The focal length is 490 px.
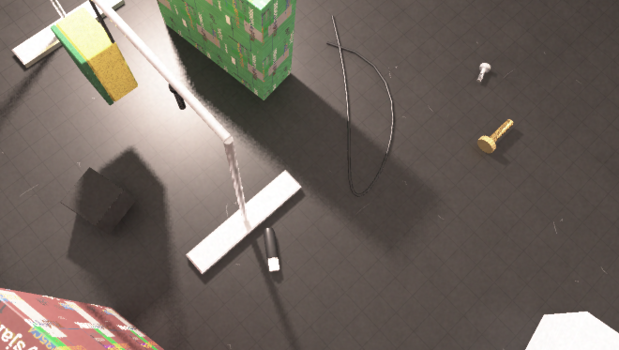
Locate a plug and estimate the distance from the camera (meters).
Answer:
(271, 249), 0.584 meters

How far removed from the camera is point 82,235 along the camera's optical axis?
585 millimetres

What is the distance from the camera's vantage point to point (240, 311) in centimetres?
57.2

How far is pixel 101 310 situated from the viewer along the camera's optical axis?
50.7 centimetres

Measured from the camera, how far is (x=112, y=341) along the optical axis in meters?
0.41

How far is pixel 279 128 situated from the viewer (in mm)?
648

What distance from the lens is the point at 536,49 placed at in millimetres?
716

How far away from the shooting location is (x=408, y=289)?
595 mm

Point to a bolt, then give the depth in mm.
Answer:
(490, 141), 639 mm

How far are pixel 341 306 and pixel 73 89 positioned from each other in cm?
44.7

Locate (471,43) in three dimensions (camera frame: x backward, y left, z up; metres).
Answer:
(-0.711, -0.232, 0.189)

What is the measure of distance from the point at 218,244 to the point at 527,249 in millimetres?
383

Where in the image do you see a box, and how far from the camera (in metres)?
(229, 7), 0.514 metres

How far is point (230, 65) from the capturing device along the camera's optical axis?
64.0 centimetres

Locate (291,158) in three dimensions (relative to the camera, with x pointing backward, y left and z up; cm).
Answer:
(-63.6, 2.4, 2.2)
